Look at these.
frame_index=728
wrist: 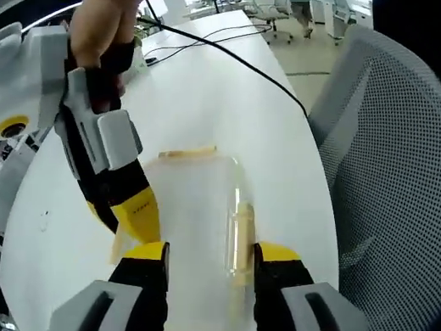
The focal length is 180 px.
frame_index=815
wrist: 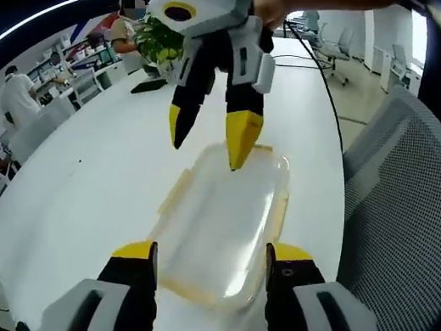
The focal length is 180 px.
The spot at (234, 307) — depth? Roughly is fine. about 150 mm
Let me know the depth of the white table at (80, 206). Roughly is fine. about 274 mm
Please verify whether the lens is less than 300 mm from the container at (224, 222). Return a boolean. true
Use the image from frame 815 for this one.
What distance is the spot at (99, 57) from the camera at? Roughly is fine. about 3313 mm
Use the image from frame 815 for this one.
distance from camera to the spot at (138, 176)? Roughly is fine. about 310 mm
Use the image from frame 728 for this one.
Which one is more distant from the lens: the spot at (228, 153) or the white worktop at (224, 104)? the white worktop at (224, 104)
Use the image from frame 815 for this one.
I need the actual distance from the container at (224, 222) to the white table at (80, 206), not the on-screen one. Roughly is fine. about 290 mm
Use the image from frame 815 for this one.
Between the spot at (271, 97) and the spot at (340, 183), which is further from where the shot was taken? the spot at (271, 97)
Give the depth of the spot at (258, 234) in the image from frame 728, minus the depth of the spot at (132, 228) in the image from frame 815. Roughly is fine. -52 mm
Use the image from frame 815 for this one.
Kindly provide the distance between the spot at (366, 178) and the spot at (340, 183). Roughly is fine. about 51 mm
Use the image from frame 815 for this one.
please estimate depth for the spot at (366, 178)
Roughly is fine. about 217 mm
